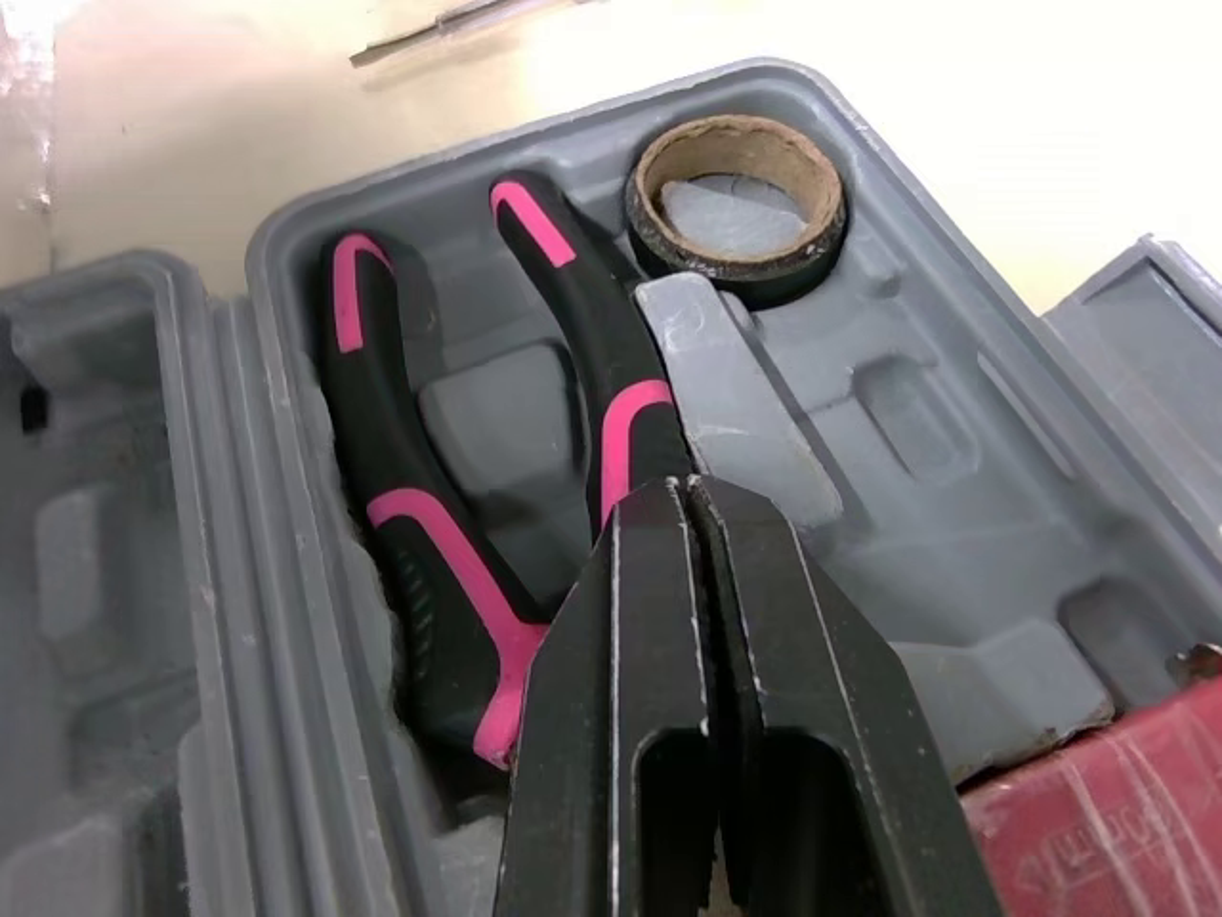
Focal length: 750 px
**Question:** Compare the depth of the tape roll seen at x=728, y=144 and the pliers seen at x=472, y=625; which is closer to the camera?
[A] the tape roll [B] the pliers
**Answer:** B

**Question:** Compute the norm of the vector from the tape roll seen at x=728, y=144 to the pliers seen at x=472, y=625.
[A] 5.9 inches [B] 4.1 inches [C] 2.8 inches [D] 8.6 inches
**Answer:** B

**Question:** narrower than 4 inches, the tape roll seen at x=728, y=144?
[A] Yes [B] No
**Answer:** A

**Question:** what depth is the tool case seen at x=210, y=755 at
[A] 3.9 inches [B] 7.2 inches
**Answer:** A

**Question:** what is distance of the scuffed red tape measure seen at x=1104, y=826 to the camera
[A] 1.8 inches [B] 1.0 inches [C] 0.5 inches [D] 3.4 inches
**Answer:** D

